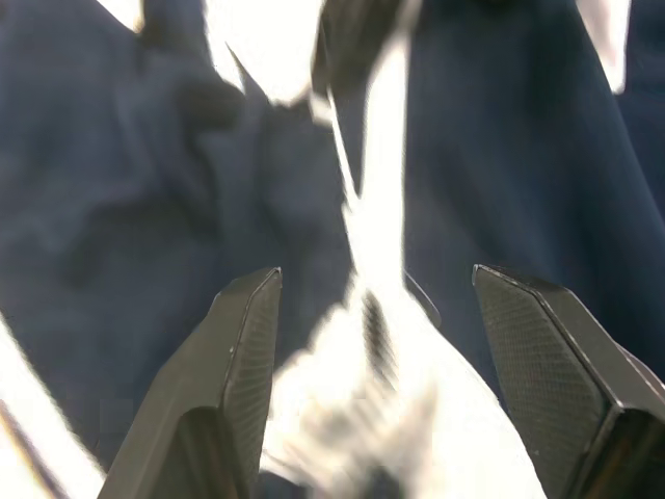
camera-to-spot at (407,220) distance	15.5 cm
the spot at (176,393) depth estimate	6.3 cm
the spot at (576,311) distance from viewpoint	7.4 cm
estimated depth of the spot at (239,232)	15.9 cm
